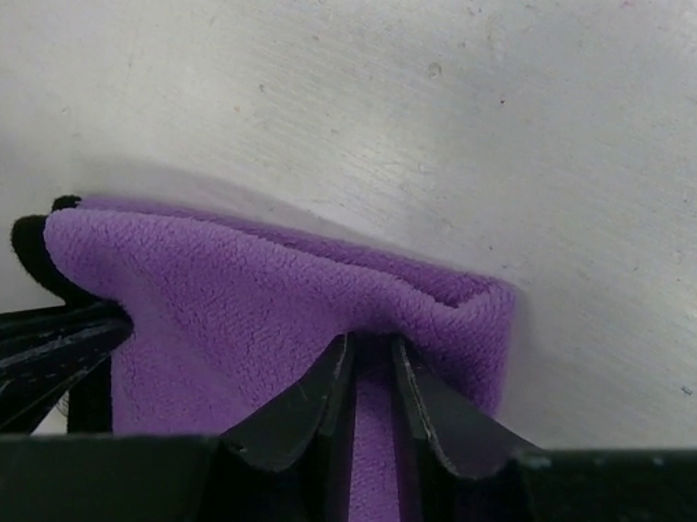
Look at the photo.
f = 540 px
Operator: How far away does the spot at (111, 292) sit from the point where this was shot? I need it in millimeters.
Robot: ~180 millimeters
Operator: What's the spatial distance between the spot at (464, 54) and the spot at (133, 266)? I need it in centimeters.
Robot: ~11.4 centimeters
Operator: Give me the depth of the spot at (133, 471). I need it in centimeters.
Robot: ~3.3 centimeters
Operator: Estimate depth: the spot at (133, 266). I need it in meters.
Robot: ~0.169 meters
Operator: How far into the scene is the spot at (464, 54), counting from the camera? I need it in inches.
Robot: ~4.9 inches
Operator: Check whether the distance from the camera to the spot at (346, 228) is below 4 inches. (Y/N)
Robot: N
